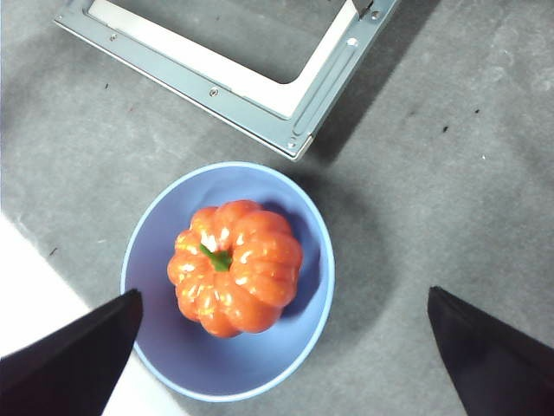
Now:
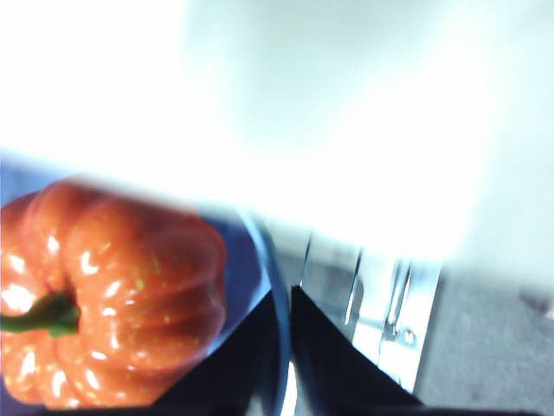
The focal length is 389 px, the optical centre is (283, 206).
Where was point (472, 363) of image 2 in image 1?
[419, 88]
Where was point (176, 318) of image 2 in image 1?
moved
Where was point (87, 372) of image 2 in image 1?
moved
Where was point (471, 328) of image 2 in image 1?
[427, 63]
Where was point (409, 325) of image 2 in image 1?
[377, 10]
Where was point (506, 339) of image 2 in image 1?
[452, 72]
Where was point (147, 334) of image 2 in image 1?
moved
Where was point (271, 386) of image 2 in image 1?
on the gripper
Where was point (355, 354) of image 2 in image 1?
on the gripper
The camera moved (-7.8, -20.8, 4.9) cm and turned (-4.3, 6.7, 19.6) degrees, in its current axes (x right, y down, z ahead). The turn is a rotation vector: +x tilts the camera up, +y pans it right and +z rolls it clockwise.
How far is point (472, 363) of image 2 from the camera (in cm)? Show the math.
Same point in image 1: (419, 88)
Lens distortion: small
Without the rotation = (419, 88) rotated by (4.3, -6.7, -19.6) degrees = (322, 28)
Shift in y = 28 - 363 = -335 px
Pixels from centre = 28 - 206 = -178 px
Depth = (focal length × move down - pixels from centre × move ahead) / shift = (389 × (-20.8) - (-178) × 4.9) / (-335) = (-8091.2 - (-872.2)) / (-335) = -7219 / (-335) = 21.5 cm
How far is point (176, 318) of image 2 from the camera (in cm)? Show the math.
Same point in image 1: it moved, so can't triangulate
Estimated depth ≈ 8.9 cm
